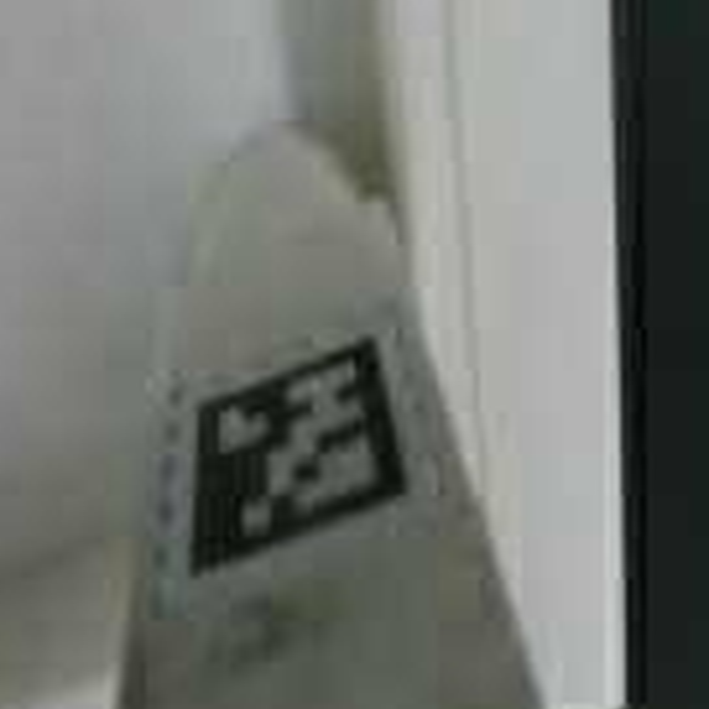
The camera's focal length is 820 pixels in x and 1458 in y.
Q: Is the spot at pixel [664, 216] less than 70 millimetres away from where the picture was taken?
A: Nope.
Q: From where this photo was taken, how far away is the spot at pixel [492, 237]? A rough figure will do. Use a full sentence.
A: The distance between the lens and the spot at pixel [492, 237] is 117 millimetres.
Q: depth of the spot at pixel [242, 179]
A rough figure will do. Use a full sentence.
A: From where the picture was taken, the spot at pixel [242, 179] is about 129 millimetres away.
